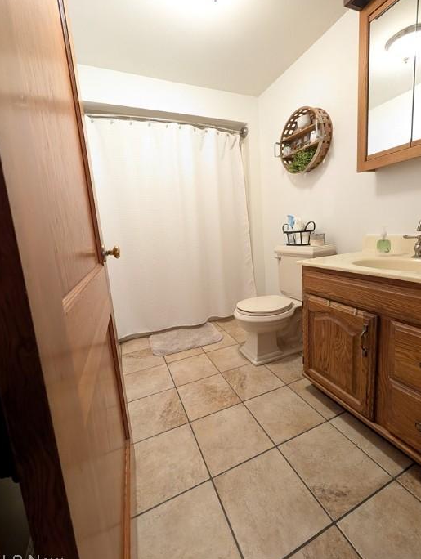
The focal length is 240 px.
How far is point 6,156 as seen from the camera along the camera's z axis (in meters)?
0.22

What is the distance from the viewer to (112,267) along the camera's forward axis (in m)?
2.13

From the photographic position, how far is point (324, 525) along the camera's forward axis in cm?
85

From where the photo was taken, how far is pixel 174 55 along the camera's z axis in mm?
1685

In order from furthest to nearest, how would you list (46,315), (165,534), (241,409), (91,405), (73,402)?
(241,409)
(165,534)
(91,405)
(73,402)
(46,315)

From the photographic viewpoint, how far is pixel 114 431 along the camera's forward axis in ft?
2.79

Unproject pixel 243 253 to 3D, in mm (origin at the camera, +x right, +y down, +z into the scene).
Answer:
(355, -283, 2519)

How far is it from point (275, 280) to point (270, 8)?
2039 mm

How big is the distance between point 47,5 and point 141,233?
1715 mm

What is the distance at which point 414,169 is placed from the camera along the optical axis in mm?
1199

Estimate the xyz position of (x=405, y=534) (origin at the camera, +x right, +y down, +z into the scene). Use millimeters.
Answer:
(637, 823, 804)

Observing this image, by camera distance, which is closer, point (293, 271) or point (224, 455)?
point (224, 455)

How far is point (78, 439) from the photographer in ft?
1.19

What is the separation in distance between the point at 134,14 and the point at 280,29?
0.93 meters

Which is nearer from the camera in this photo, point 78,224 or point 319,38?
point 78,224

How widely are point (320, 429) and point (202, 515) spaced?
0.65 meters

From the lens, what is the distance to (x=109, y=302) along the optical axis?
37.4 inches

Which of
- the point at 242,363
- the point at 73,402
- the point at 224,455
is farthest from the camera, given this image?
the point at 242,363

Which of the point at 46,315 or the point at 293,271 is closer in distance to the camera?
the point at 46,315

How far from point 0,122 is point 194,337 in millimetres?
2189

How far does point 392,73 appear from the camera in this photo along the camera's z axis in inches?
46.1

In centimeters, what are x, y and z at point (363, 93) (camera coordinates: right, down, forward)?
(88, -107, 128)

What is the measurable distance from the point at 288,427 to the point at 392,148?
157cm
